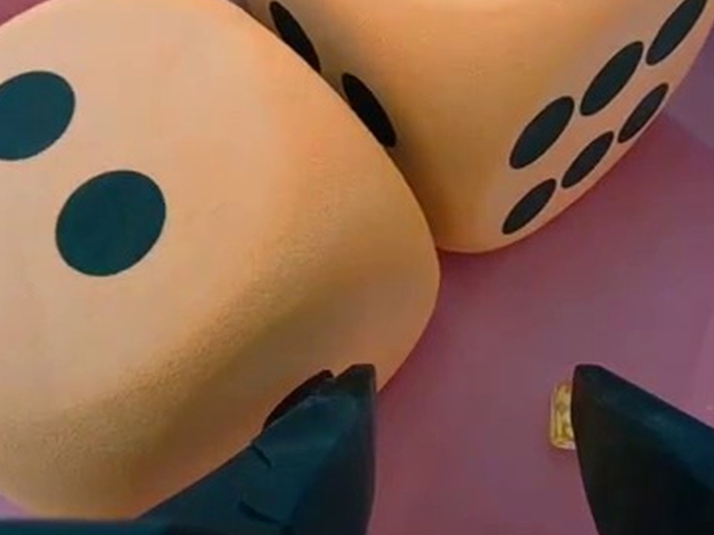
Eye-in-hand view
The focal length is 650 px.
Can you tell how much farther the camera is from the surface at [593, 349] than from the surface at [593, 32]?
roughly 0.062 m
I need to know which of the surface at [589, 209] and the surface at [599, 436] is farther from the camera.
the surface at [589, 209]
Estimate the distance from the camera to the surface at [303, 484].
roughly 0.066 m
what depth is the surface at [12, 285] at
roughly 0.098 m
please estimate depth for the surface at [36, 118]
roughly 0.107 m
